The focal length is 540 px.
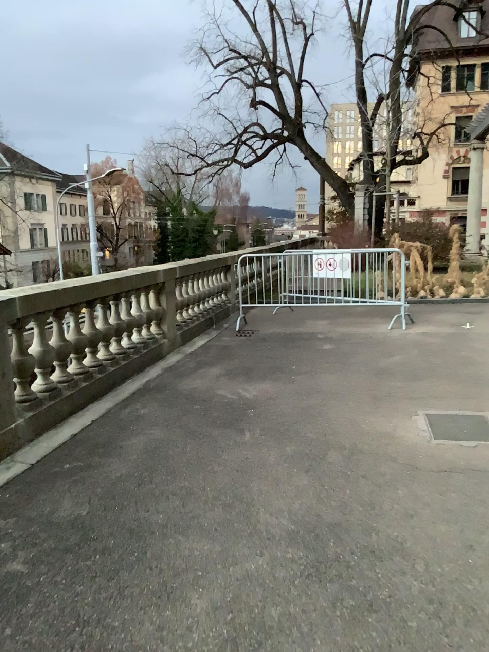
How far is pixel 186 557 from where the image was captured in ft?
8.02

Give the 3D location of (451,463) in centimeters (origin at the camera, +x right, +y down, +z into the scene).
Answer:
(125, 87, 327)

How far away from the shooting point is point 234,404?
4.59 m

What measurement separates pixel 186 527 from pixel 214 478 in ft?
1.79

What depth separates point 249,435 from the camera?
3.89 m

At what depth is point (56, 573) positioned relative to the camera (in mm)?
2379

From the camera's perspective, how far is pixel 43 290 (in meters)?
4.20

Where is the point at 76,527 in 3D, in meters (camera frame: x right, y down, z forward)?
(-0.85, 1.06, 2.74)

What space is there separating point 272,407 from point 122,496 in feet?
5.67

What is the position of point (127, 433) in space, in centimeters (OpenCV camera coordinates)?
(-86, 85, 402)

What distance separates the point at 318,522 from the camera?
8.84 feet

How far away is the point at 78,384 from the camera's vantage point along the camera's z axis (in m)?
4.72

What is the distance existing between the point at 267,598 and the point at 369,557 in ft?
1.68

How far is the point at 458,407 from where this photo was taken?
4223mm

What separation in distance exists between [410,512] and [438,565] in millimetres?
443

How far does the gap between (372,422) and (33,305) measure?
265 cm

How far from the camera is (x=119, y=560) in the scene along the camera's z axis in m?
2.45

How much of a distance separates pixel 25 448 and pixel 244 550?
1998 mm
